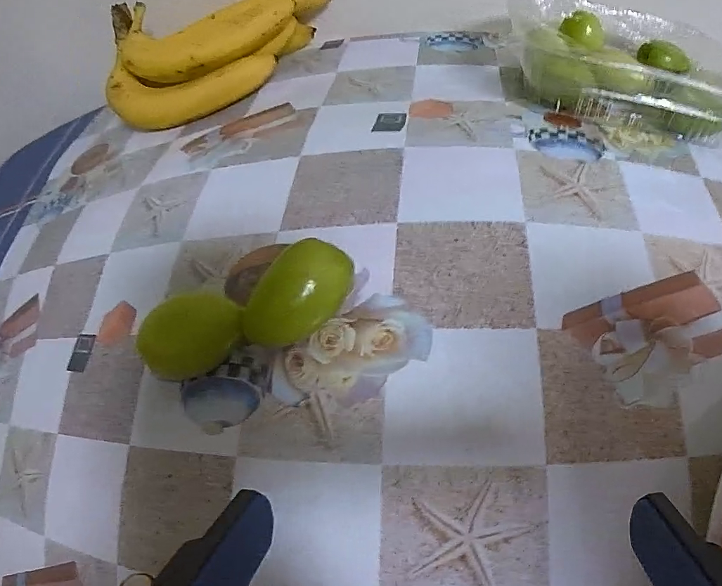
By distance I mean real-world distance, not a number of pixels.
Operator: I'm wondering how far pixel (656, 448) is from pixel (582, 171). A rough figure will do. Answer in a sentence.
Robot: The straight-line distance between pixel (582, 171) and pixel (656, 448) is 16 cm.
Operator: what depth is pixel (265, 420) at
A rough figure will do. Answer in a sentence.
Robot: Looking through the camera, pixel (265, 420) is about 18 cm away.
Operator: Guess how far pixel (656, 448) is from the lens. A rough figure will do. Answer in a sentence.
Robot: Pixel (656, 448) appears at a camera distance of 14 cm.
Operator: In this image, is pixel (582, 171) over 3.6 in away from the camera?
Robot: Yes
